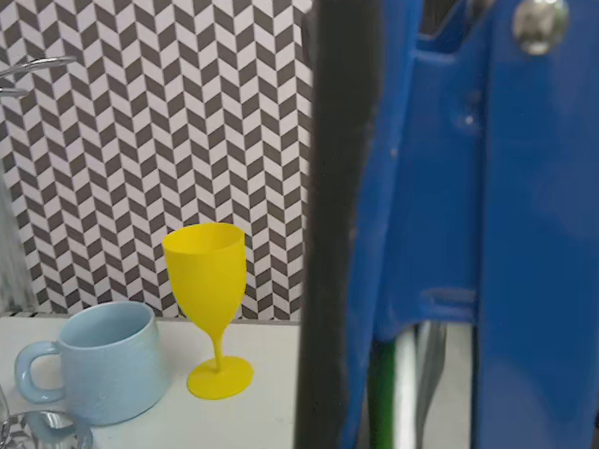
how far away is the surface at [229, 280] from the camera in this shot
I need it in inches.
22 inches or so.
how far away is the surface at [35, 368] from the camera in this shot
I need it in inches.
25 inches or so.
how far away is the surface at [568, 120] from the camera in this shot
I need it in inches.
2 inches or so.
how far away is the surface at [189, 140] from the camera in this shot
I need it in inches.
28 inches or so.
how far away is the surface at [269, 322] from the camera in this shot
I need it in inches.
27 inches or so.
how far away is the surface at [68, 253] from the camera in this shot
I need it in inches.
31 inches or so.
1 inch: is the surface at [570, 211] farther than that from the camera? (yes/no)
Yes
